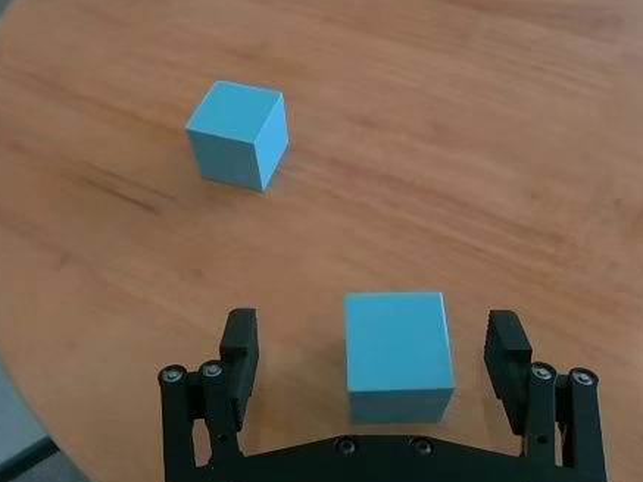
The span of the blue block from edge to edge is 3cm.
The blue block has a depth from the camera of 16cm.
